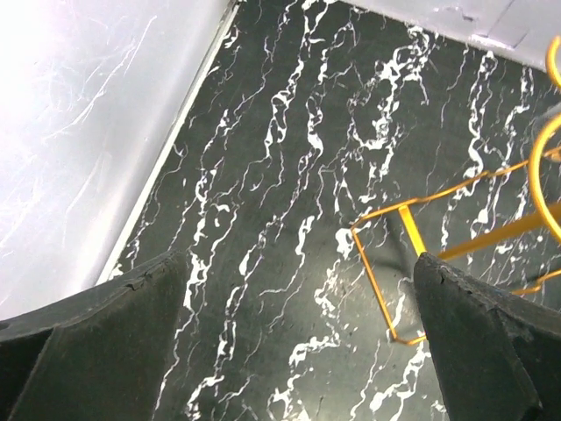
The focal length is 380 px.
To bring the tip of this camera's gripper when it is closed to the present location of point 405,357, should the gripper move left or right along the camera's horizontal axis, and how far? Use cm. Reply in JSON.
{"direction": "right", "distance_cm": 14.3}

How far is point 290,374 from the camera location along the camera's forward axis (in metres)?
0.442

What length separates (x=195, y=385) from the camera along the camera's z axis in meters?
0.442

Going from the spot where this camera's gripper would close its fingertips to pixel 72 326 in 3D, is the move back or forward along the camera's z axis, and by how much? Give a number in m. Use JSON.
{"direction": "back", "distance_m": 0.068}

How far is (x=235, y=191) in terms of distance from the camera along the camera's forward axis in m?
0.499

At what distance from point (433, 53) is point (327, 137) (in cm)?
21.1

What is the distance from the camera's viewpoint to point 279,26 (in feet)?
1.835

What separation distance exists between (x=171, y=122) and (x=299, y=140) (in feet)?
0.571

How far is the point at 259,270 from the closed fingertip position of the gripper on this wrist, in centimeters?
33.0

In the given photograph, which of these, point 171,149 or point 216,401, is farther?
point 171,149

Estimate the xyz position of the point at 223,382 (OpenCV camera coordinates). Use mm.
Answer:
(-65, 201, 442)

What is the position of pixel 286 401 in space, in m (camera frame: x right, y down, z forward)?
(0.007, 0.221, 0.435)

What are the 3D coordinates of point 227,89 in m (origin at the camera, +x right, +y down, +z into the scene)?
(-0.073, -0.169, 0.535)

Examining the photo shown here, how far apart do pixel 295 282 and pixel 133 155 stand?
0.258 metres

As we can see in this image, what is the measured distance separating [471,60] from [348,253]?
34.5 cm

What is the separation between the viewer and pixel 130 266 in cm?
47.8

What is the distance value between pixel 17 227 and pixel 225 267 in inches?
8.50

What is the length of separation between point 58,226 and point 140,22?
23.3cm

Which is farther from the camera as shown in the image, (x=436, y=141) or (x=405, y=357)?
(x=436, y=141)

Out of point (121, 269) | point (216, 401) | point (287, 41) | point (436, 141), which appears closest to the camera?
point (216, 401)

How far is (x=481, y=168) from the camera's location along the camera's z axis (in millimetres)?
500

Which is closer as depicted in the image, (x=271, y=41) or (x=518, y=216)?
(x=518, y=216)

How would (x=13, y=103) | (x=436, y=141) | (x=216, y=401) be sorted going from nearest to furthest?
(x=13, y=103) → (x=216, y=401) → (x=436, y=141)

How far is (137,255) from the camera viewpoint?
481 millimetres

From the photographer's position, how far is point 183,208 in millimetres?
495

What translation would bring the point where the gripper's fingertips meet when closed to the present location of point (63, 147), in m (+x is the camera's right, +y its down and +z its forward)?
(-0.212, -0.078, 0.222)

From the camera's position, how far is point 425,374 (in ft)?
1.437
